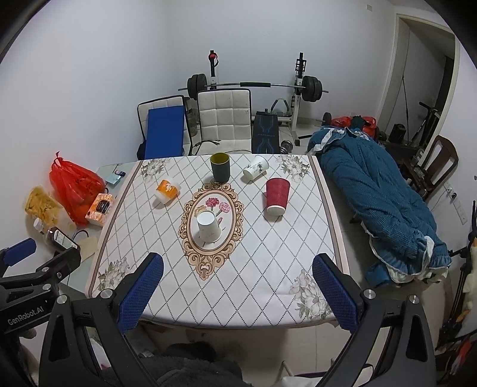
If I'm looking through this camera, how far away is the blue quilt near (382, 202)? Round it. Tell me briefly.
Depth: 97 cm.

If I'm looking through this camera, how far away is the red ribbed cup near (277, 196)? Round it. Tell me briefly.
Depth: 58 cm.

If I'm looking through this camera, how far away is the orange cup near (167, 190)? Round it. Tell me briefly.
Depth: 62 cm.

If I'm looking through this camera, how far away is the patterned tablecloth near (268, 253)? Round it. Tell me briefly.
Depth: 53 cm.

If I'm looking through this camera, how far away is the dark cup near (220, 167)? Round it. Tell me briefly.
Depth: 64 cm.

If I'm looking through this camera, how far away is the white printed cup near (255, 169)? Round it. Tell me briefly.
Depth: 68 cm.

